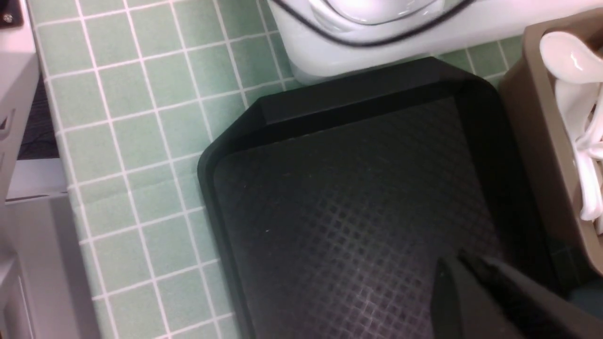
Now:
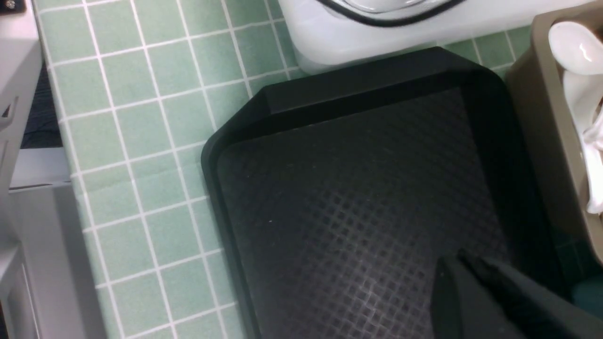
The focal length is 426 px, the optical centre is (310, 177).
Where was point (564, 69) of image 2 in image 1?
[556, 78]
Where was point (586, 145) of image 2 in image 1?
[578, 153]
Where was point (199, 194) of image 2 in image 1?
[196, 204]
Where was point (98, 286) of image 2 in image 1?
[95, 298]
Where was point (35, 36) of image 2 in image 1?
[32, 50]
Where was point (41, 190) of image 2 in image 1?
[37, 201]
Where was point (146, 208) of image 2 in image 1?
[142, 219]
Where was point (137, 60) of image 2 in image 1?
[134, 72]
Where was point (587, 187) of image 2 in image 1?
[581, 194]
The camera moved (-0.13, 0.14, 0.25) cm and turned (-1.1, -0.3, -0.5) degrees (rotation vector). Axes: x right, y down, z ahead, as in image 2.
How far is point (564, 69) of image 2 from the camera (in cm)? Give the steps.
Match in image 1: (556, 78)
Lens distortion: small
Corrected for the turn = (556, 78) rotated by (1.1, 0.3, 0.5) degrees = (561, 71)
Parallax in x = 561 − 564 = -3 px, too small to triangulate
Depth ≈ 36.7 cm
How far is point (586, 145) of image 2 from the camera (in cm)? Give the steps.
Match in image 1: (578, 153)
Lens distortion: small
Corrected for the turn = (578, 153) rotated by (1.1, 0.3, 0.5) degrees = (582, 147)
Parallax in x = 582 − 586 = -4 px, too small to triangulate
Depth ≈ 35.8 cm
